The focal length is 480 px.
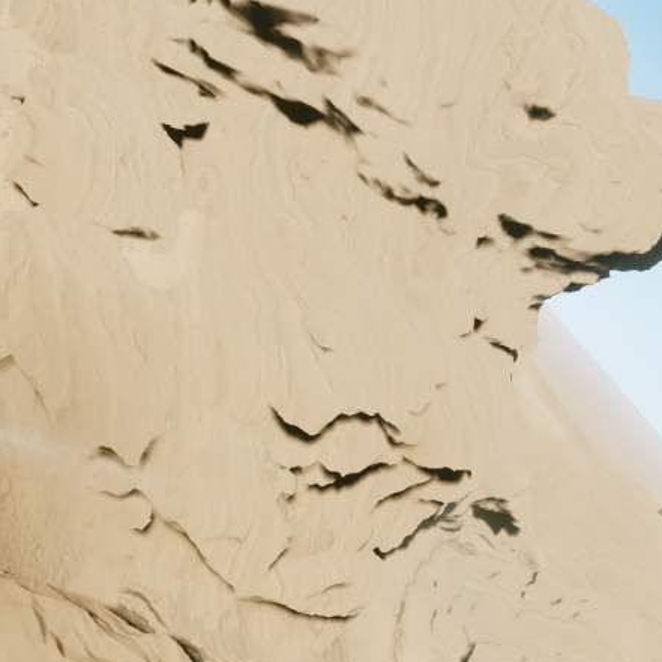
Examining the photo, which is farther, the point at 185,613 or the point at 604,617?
the point at 604,617

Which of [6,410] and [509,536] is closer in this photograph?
[6,410]

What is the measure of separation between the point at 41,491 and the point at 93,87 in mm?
23226

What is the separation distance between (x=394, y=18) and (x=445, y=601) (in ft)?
171

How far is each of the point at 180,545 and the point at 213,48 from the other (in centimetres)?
3119

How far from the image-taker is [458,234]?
115 ft

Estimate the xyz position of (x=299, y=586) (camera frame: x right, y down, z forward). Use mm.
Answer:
(-1903, 15358, 31694)

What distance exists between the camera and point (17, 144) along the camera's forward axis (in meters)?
24.9

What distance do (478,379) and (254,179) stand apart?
72.2 ft

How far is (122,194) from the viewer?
2637 cm

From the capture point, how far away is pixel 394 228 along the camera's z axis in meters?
35.2

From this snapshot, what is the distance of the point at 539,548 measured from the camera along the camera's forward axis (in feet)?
251

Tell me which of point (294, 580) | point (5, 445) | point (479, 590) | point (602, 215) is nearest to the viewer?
point (5, 445)

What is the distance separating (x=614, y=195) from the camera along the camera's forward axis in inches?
1350

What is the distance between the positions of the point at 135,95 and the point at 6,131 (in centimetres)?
814

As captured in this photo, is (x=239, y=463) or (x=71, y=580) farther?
(x=239, y=463)

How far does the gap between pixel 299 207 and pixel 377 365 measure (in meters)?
12.4

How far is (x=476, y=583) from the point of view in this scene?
177ft

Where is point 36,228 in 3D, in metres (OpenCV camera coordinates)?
(-15.42, -5.48, 24.81)

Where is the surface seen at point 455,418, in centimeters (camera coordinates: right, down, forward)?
(870, 580, 3436)

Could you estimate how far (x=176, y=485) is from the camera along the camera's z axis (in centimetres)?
2609

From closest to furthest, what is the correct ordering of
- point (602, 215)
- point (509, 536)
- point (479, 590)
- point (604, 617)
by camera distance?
point (602, 215)
point (604, 617)
point (479, 590)
point (509, 536)

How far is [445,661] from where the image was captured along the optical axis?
4438 cm
